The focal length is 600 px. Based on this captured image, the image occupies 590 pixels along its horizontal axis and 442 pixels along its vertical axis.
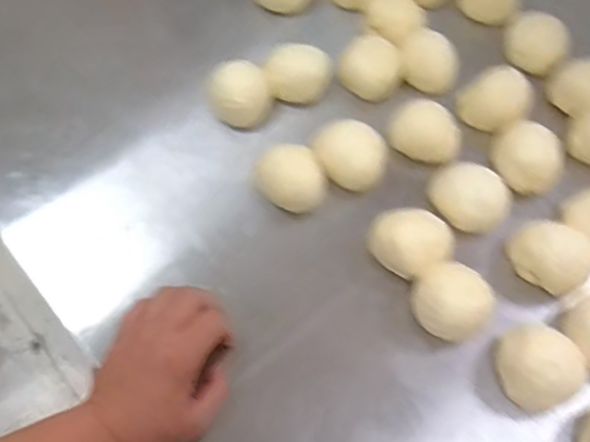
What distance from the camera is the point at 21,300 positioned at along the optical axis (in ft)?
4.454

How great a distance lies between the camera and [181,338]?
0.419 metres

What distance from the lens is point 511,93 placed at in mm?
581

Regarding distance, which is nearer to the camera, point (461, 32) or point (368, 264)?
point (368, 264)

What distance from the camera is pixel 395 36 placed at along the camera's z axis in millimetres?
608

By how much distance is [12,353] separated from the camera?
4.300 feet

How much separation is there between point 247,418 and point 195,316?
8.8 cm

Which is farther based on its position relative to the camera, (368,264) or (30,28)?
(30,28)

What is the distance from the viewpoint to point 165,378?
410 millimetres

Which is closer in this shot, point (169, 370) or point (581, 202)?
point (169, 370)

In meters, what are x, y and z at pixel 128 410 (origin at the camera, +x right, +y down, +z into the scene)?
(-0.112, 0.128, 0.398)

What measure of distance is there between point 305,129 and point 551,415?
0.321 m

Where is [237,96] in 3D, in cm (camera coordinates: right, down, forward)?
(-5.4, -11.6, 56.0)

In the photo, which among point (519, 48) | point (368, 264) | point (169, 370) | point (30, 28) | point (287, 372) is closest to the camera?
point (169, 370)

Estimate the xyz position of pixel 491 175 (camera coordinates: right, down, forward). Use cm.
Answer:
(16.4, -3.8, 52.7)

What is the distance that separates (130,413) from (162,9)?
1.419ft

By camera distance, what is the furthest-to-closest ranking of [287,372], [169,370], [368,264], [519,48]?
[519,48] → [368,264] → [287,372] → [169,370]

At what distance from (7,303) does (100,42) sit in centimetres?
97.5

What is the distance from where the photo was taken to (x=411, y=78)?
601 mm

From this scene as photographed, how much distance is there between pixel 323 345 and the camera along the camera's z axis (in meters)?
0.479

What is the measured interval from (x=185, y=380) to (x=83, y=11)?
0.406 meters

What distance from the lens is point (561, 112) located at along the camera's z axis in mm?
614

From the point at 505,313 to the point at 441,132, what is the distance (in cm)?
16.7
